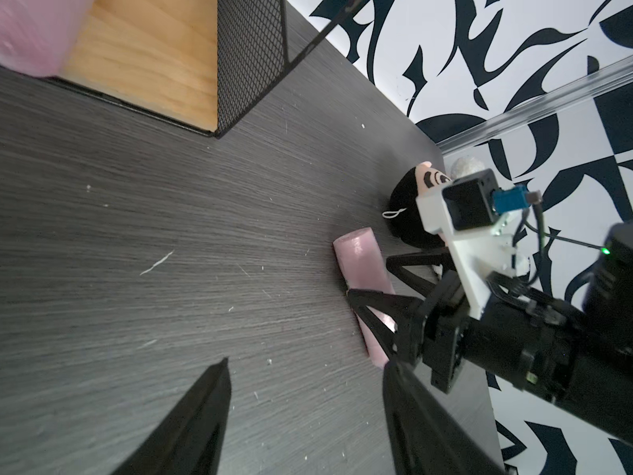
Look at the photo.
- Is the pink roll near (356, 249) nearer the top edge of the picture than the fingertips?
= yes
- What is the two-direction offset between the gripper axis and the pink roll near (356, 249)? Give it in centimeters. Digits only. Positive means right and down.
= [+5.6, +5.0]
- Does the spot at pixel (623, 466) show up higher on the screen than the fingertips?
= no
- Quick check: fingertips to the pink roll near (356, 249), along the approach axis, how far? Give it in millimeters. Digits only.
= 170
